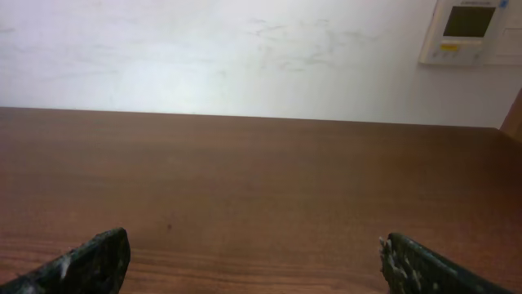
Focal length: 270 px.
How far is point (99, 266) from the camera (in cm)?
7.7
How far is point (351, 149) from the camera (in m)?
0.50
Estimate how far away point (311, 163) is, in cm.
45.6
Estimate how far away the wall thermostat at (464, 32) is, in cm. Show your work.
Physical size ≈ 13.3 cm
Opposite edges: (427, 32), (497, 32)
Size in pixels = 497 - 427 = 70 px
Depth = focal length × physical size / size in pixels = 270 × 13.3 / 70 = 51.3 cm
